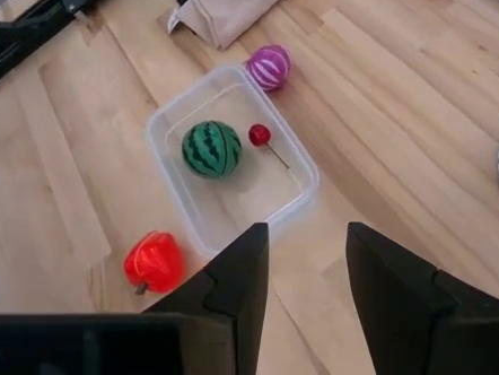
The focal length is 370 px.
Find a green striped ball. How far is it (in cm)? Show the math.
Position in the image: (211, 142)
Endpoints: (182, 149), (241, 149)
Size in pixels = 241 − 182 = 59 px
Actual size ≈ 5.9 cm
Depth = focal length × actual size / size in pixels = 370 × 5.9 / 59 = 37.0 cm
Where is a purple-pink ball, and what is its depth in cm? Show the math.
Position in the image: (270, 62)
Endpoints: (256, 51), (285, 80)
Size in pixels = √((285 − 256)² + (80 − 51)²) = 41 px
Actual size ≈ 4.5 cm
Depth = focal length × actual size / size in pixels = 370 × 4.5 / 41 = 40.6 cm
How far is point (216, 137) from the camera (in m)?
0.37
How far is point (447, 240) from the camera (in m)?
0.33
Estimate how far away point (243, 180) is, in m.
0.41
